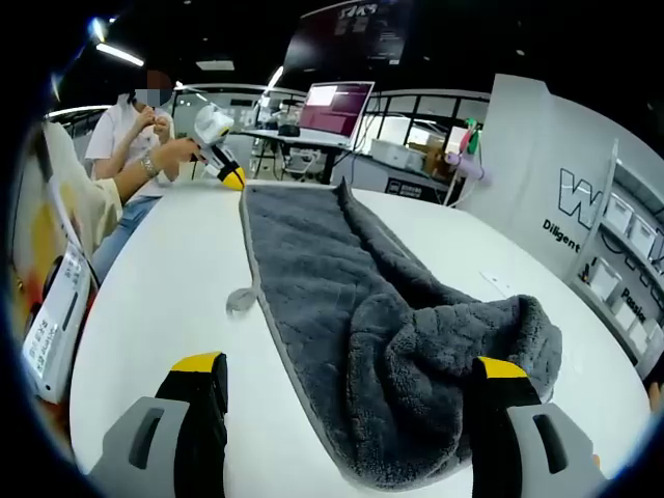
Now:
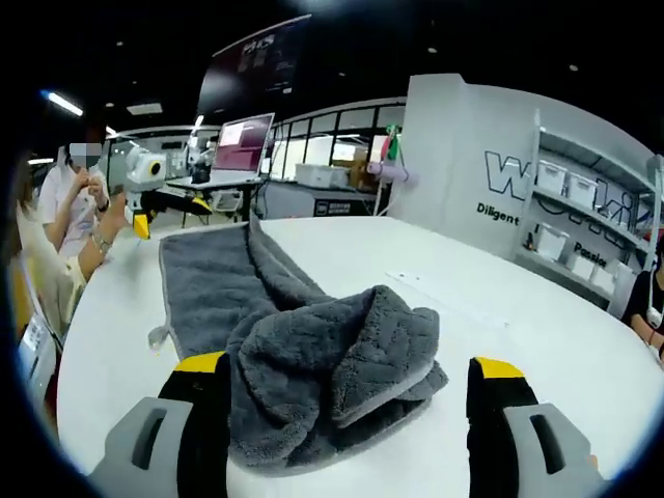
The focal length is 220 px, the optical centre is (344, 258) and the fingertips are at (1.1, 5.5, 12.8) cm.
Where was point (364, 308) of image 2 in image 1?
[514, 316]
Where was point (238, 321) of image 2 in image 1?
[355, 301]
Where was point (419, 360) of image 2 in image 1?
[554, 377]
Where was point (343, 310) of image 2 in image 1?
[497, 315]
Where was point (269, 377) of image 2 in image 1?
[420, 382]
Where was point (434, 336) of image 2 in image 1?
[559, 355]
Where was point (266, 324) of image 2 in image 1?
[426, 318]
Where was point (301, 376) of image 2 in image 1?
[444, 382]
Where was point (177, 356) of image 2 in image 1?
[270, 334]
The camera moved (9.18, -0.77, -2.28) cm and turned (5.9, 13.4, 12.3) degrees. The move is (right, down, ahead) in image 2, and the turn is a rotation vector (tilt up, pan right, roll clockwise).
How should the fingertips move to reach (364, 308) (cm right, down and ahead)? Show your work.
Same point in image 1: (514, 316)
Lens distortion: too large to triangulate
Estimated depth ≈ 17.7 cm
Right of the camera = (x - centre x) * depth / focal length = (364 - 344) * 17.7 / 220 = 1.6 cm
Down from the camera = (y - centre y) * depth / focal length = (308 - 258) * 17.7 / 220 = 4.0 cm
Offset = (right, down, depth) - fingertips = (1.6, 4.0, 17.7) - (1.1, 5.5, 12.8) = (0.5, -1.5, 4.9) cm
Between the fingers? no
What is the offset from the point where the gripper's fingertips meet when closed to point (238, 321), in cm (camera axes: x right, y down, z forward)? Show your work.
Same point in image 1: (355, 301)
Lens distortion: too large to triangulate
Estimated depth ≈ 22.0 cm
Right of the camera ≈ -11.9 cm
Down from the camera ≈ 7.1 cm
Offset = (right, down, depth) - fingertips = (-11.9, 7.1, 22.0) - (1.1, 5.5, 12.8) = (-13.0, 1.6, 9.2) cm
Between the fingers? no
